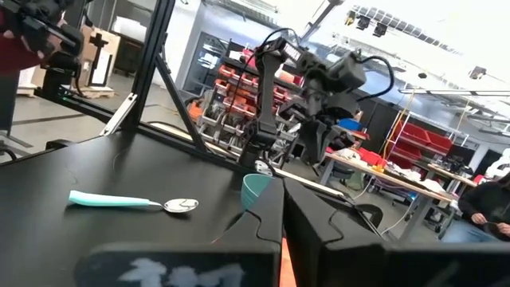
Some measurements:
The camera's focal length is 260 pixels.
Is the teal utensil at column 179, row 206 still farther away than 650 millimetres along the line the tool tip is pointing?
no

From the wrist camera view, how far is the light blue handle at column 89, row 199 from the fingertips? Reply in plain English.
Distance from the fingertips to the light blue handle: 371 millimetres.

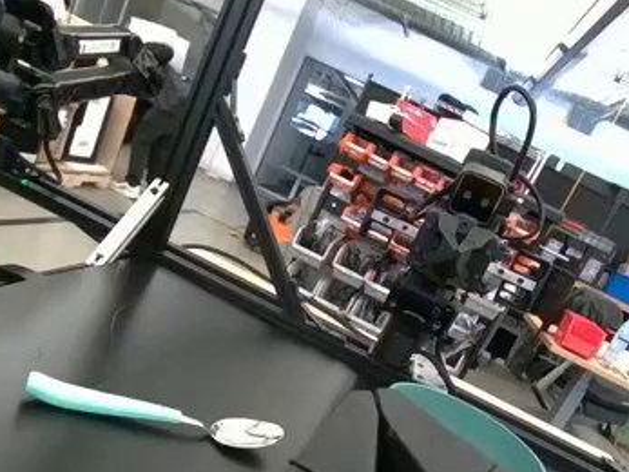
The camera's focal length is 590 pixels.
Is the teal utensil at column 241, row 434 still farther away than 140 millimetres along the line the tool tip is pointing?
yes

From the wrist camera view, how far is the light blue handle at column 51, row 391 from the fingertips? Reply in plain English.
Distance from the fingertips to the light blue handle at column 51, row 391: 349 millimetres.

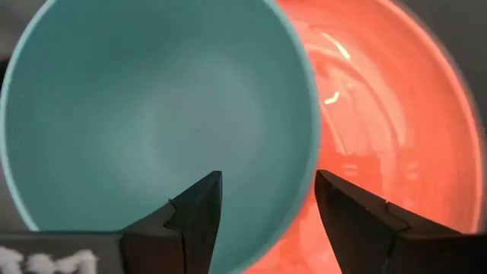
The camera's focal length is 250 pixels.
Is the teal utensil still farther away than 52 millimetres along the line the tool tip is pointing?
yes

